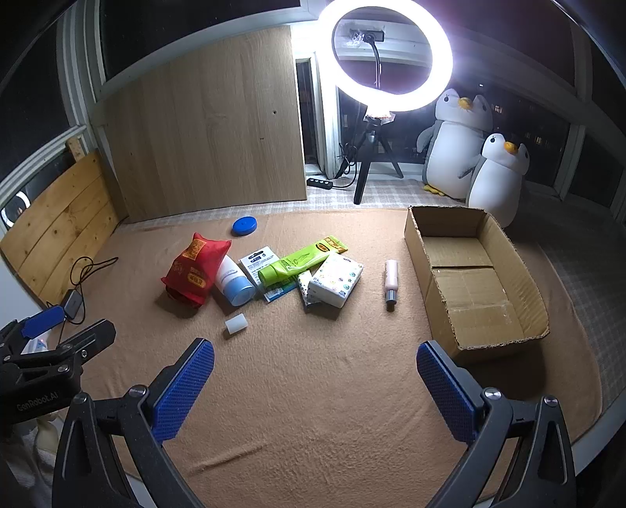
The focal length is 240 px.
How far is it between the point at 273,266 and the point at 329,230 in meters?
0.150

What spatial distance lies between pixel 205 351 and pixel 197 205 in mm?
557

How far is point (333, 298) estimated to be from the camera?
12.53 inches

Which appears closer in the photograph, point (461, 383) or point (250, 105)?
point (461, 383)

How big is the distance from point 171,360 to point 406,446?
326 millimetres

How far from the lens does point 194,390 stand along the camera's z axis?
0.276 feet

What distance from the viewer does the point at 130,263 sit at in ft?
1.472

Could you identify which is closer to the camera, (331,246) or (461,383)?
(461,383)

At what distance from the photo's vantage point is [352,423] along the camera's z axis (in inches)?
8.91

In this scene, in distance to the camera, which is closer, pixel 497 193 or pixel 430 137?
pixel 497 193

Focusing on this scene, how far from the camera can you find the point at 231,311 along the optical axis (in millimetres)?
344

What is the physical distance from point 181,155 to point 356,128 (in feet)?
1.375

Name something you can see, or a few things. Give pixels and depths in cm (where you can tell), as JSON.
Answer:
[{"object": "green tube", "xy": [301, 261], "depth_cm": 37.5}, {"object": "pink bottle", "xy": [391, 279], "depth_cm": 33.4}, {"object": "white tissue pack", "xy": [335, 279], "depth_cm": 32.5}, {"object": "blue-capped bottle", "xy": [234, 281], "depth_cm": 34.4}, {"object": "open cardboard box", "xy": [475, 344]}, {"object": "red pouch", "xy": [195, 270], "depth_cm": 33.3}]

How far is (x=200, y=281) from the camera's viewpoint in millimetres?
333

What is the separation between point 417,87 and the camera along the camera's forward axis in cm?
31.5

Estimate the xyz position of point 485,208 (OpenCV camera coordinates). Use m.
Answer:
(0.340, -0.126, 0.382)

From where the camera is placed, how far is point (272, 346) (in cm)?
30.1

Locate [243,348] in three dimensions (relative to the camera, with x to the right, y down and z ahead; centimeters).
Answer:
(-9.4, 10.2, 30.2)
